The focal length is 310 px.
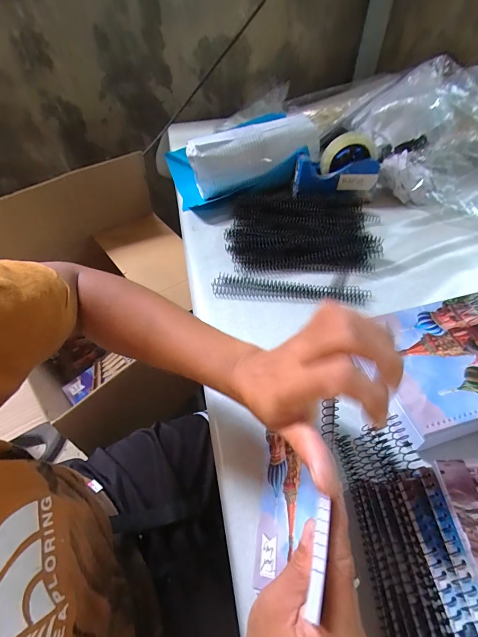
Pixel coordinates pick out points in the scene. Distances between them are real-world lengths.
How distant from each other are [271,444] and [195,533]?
0.183 m

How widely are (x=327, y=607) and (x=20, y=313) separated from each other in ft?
0.904

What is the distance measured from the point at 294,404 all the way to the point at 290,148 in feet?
1.829

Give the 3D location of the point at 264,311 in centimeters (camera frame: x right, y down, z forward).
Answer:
(3.8, -1.0, 46.8)

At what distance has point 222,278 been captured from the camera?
501 mm

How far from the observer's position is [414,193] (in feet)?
1.924

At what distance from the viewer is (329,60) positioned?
89.7 centimetres

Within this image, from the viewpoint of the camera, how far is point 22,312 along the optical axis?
22.8 centimetres

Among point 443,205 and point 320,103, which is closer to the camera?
point 443,205

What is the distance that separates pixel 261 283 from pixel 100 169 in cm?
44.2

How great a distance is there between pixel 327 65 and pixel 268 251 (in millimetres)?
768

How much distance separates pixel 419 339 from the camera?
1.245ft

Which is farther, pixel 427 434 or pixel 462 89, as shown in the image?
pixel 462 89

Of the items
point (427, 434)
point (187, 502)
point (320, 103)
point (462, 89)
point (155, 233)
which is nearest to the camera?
point (427, 434)

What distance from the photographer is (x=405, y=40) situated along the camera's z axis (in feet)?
2.920

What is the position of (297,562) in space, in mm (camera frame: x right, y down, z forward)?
(39, 162, 205)

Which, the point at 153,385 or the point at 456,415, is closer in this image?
the point at 456,415

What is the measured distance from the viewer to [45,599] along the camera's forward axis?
0.197 meters

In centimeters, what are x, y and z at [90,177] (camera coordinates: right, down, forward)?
(-32.5, -31.0, 68.0)

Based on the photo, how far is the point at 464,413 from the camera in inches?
12.72

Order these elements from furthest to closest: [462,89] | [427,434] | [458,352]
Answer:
1. [462,89]
2. [458,352]
3. [427,434]

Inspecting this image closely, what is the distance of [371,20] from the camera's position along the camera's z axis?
0.851 meters
